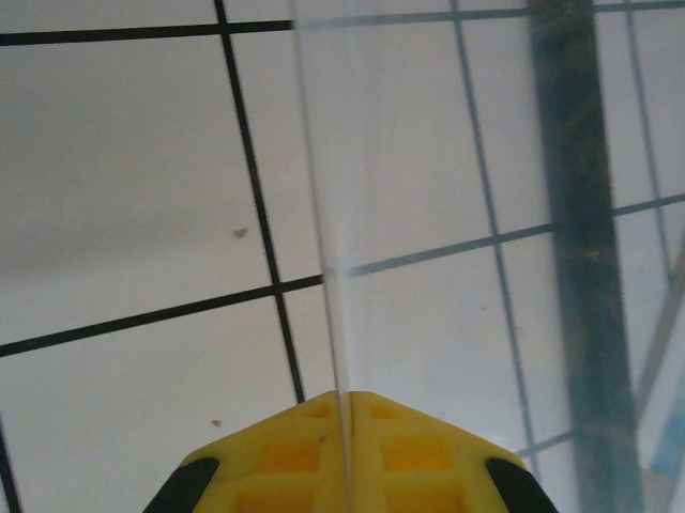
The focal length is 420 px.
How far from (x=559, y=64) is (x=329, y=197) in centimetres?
13.1

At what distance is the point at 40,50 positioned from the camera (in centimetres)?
14.0

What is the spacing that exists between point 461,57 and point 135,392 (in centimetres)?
18.8

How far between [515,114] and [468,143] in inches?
1.13

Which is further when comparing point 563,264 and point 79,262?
point 563,264

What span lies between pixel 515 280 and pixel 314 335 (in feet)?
0.31

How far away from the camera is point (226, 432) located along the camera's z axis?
158 millimetres

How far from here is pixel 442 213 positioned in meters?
0.18

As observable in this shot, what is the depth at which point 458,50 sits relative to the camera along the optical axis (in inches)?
7.22

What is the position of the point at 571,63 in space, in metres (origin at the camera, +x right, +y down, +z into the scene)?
(0.110, -0.093, 0.200)

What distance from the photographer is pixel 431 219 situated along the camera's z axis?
180 millimetres

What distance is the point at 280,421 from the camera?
3.01 inches

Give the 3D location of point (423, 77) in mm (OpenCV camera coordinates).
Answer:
(35, -77, 179)

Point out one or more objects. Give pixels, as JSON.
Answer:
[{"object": "clear pane", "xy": [428, 160]}]

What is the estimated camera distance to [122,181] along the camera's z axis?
0.484 feet

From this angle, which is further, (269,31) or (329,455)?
(269,31)

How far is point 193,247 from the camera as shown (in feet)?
0.51

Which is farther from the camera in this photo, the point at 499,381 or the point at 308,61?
the point at 499,381
